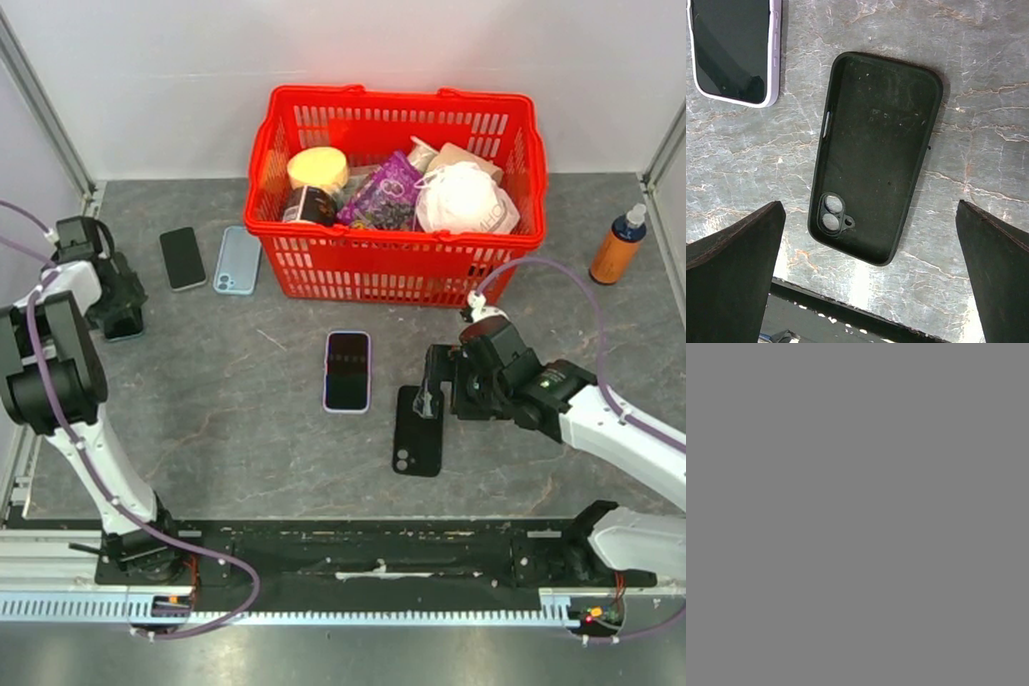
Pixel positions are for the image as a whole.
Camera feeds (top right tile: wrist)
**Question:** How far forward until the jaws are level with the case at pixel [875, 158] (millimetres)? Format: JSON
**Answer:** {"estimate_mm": 68}

